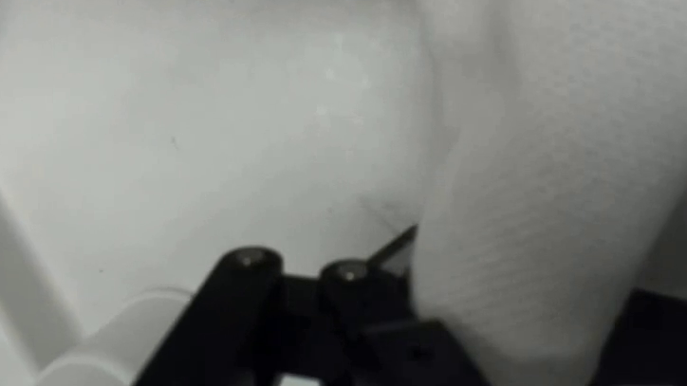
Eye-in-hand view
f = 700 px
[request] Need depth of the cloth at (588, 71) from the camera.
[reply] The picture puts the cloth at (588, 71) at a depth of 10.2 centimetres.
[request] Next: the surface at (213, 86) or the surface at (383, 361), which is closer to the camera?
[reply] Comparing how far the surface at (213, 86) and the surface at (383, 361) are from the camera, the nearer is the surface at (383, 361).
[request] Depth of the surface at (279, 199) from the viewer?
[reply] The surface at (279, 199) sits 23.3 centimetres from the camera.
[request] Give me the depth of the surface at (547, 34).
[reply] The estimated depth of the surface at (547, 34) from the camera is 10.6 centimetres.
[request] How far does the surface at (163, 144) lie from the point of view of this shot?
[reply] The range from the camera to the surface at (163, 144) is 23.7 centimetres.
